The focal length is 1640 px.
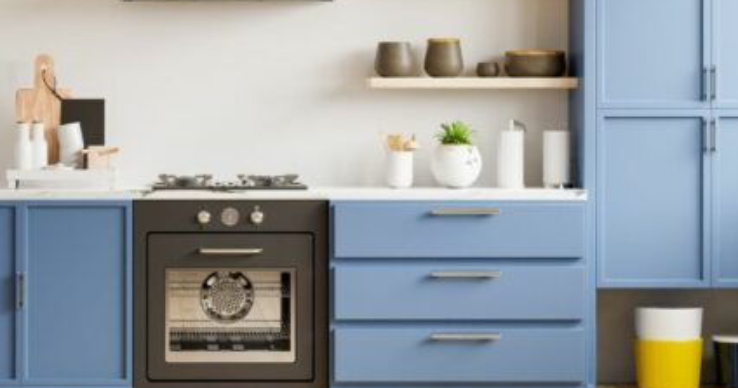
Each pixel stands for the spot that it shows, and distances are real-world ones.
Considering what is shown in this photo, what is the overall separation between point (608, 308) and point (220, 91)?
6.15ft

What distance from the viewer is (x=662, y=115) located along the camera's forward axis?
6.77 metres

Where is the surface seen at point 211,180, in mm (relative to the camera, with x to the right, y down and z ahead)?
(-642, -55, 6706)

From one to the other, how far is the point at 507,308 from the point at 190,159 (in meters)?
1.45

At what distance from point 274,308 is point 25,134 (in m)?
1.22

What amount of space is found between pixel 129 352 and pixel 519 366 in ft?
4.97

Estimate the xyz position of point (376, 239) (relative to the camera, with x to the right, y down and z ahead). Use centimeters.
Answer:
(3, 17, 646)

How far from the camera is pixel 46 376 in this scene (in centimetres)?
636

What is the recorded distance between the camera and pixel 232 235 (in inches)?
253

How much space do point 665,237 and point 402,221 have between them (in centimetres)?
110

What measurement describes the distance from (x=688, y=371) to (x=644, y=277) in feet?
1.37

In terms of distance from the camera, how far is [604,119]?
674 cm

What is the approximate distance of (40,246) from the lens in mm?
6324

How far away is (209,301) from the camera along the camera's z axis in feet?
21.2

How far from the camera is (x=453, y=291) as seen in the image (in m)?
6.51

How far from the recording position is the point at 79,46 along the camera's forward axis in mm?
6793

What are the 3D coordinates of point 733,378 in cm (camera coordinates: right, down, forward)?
(144, 73, 684)

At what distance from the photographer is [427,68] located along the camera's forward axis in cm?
680
